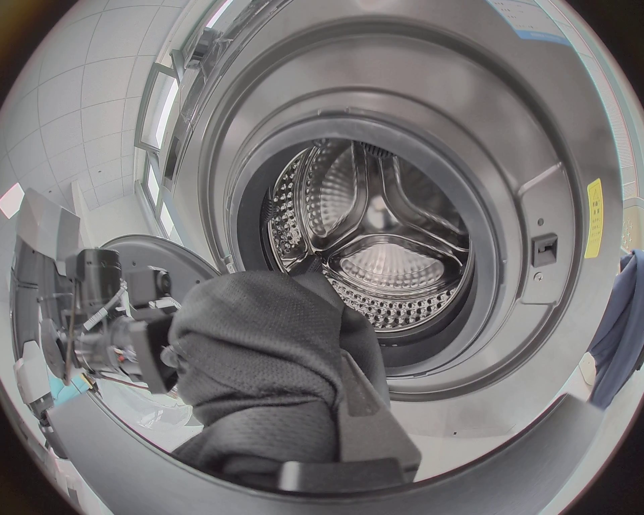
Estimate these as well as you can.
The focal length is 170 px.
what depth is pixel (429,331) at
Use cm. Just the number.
20.2

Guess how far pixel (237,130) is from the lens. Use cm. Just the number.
14.7

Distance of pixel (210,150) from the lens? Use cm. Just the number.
17.3

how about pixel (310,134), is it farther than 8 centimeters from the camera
Yes

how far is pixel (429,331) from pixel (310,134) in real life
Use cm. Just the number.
26.2

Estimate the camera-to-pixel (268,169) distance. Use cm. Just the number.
16.6

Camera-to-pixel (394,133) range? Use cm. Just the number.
8.9

